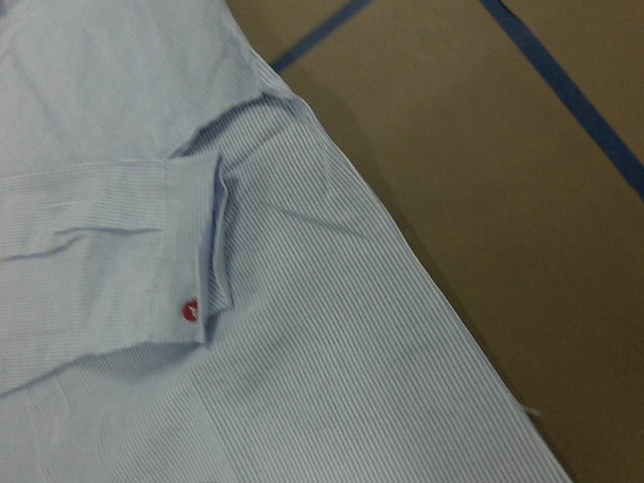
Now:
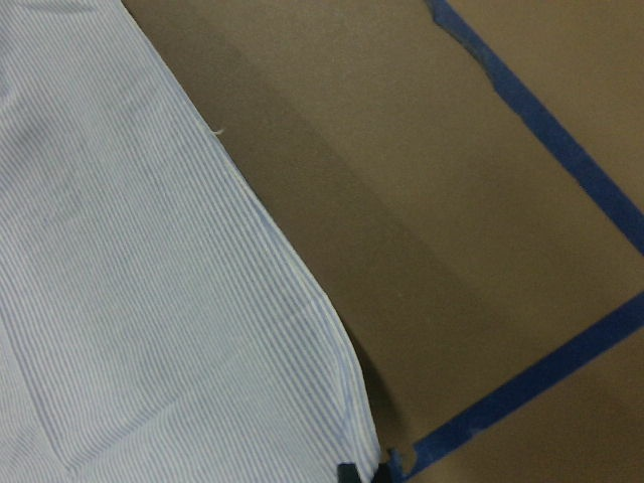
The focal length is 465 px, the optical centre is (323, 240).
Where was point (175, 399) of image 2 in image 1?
out of view
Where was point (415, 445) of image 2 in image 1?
out of view
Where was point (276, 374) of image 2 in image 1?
out of view
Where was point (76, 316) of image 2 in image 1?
out of view
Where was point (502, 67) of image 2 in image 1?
out of view
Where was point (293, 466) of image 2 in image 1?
out of view
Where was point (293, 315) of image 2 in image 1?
out of view
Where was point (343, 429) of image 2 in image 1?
out of view
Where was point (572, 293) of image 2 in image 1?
out of view
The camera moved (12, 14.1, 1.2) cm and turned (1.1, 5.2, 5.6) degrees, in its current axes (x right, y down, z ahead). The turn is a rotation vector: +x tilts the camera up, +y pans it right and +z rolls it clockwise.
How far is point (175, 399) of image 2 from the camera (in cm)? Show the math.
Same point in image 1: out of view, so can't triangulate
Estimated depth ≈ 20.7 cm
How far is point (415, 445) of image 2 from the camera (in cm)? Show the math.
Same point in image 1: out of view, so can't triangulate
Estimated depth ≈ 18.8 cm
